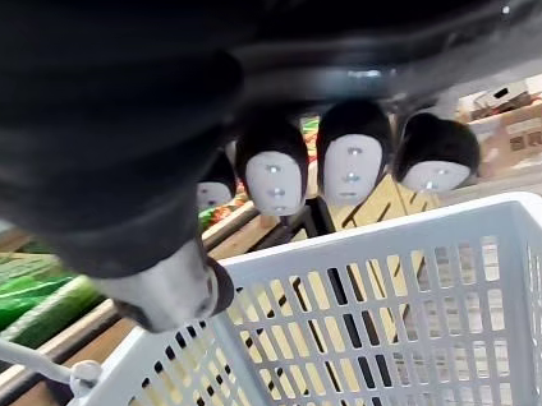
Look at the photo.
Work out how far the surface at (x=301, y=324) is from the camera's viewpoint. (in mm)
329 mm
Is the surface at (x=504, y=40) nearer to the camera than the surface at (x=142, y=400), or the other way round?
the surface at (x=504, y=40)
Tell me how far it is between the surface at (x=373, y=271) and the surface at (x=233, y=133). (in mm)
241 mm
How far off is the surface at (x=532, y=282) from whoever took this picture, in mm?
242 mm
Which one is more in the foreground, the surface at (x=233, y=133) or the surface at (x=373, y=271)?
the surface at (x=233, y=133)
